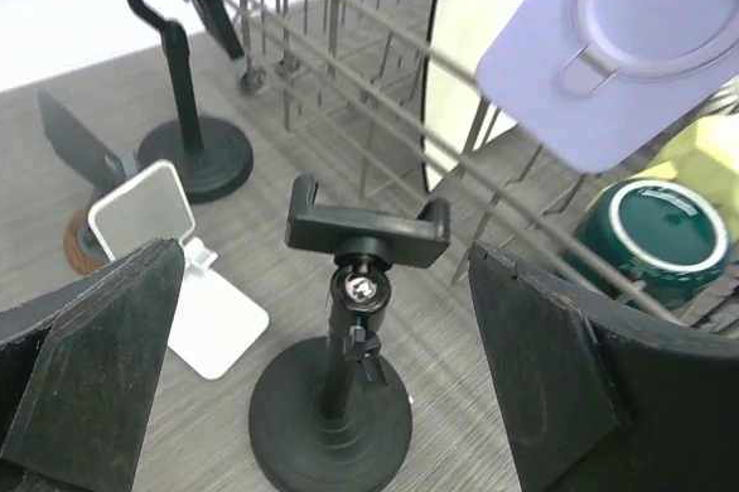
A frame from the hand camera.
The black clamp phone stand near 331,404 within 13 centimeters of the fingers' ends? no
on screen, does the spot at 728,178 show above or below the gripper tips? above
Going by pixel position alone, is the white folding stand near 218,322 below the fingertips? yes
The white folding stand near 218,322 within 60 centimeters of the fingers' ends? yes
